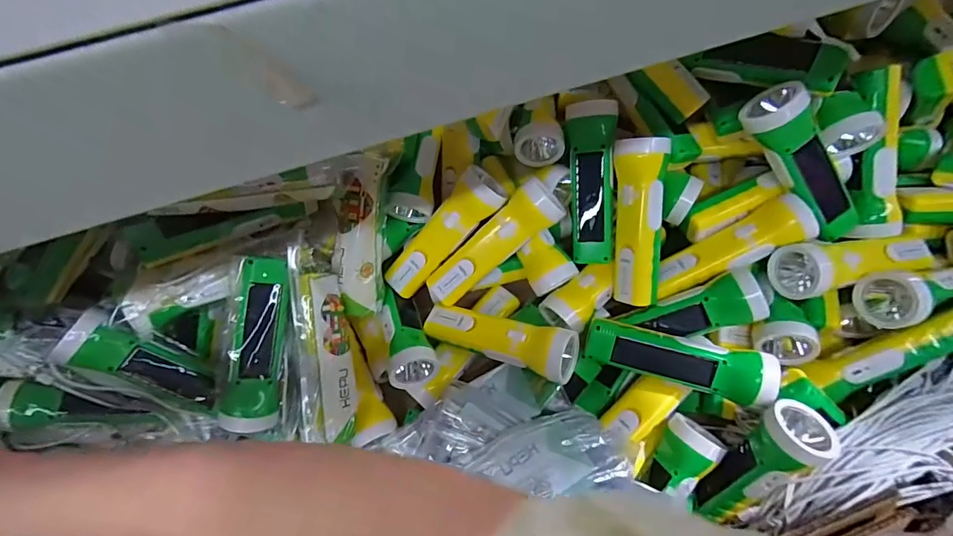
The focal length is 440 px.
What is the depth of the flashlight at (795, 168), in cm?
42.8
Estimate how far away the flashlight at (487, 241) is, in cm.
48.0
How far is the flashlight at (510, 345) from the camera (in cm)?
47.6
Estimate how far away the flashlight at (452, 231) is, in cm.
49.1
